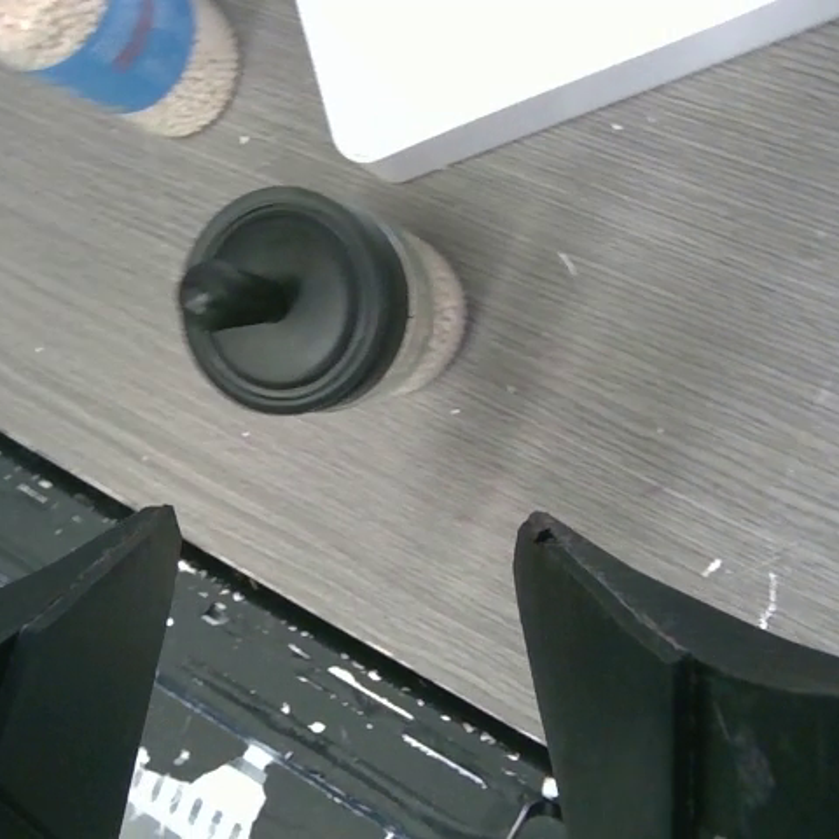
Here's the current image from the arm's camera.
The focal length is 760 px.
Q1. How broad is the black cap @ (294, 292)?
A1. 6.3 cm

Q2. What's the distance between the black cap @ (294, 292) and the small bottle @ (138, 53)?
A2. roughly 12.4 cm

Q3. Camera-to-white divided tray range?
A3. Depth: 24.8 cm.

